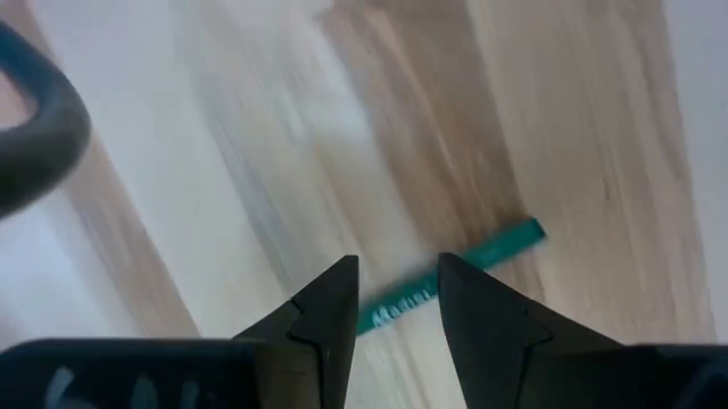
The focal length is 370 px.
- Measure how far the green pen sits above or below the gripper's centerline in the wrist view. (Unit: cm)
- down 2.1 cm
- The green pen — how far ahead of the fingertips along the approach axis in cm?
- 1.2 cm
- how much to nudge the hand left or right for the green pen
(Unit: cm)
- left 0.4 cm
